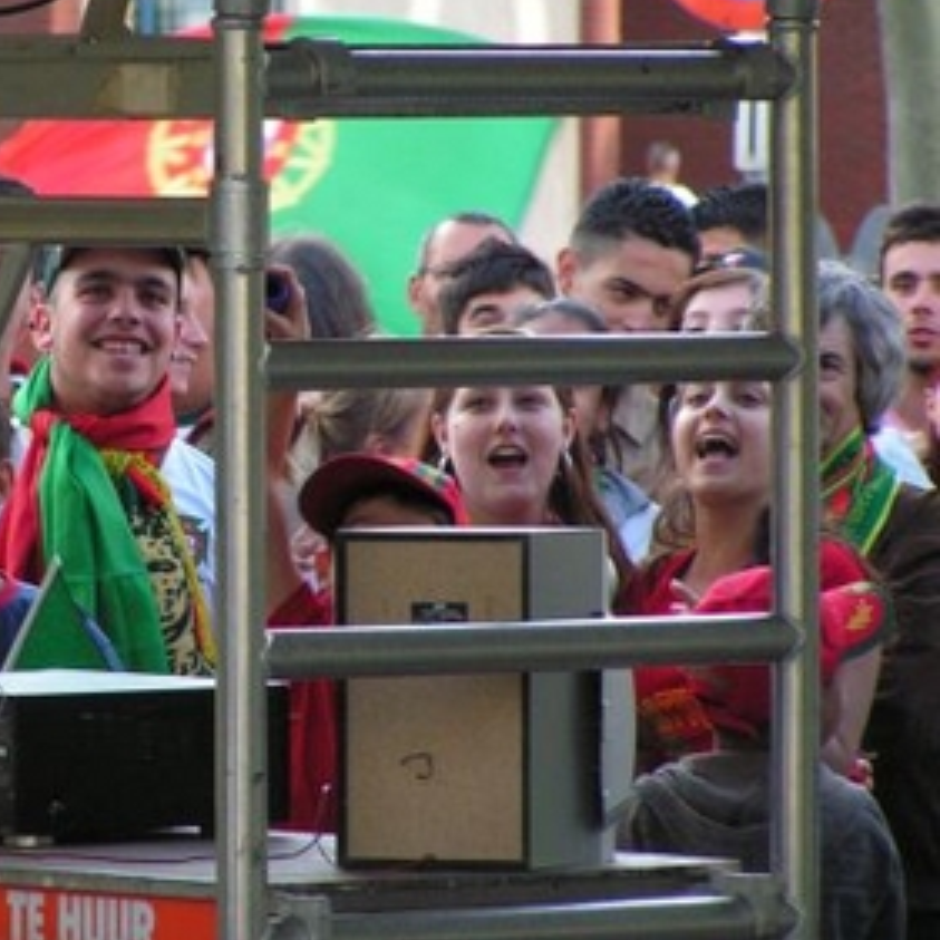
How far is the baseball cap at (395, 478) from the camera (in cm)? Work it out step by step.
Endpoints: (297, 502), (454, 483)
Actual size ≈ 17.0 cm
Apparent size = √((454 − 297)² + (502 − 483)²) = 158 px
Focal length ≈ 14730 px
Depth = focal length × actual size / apparent size = 14730 × 17.0 / 158 = 1584.9 cm
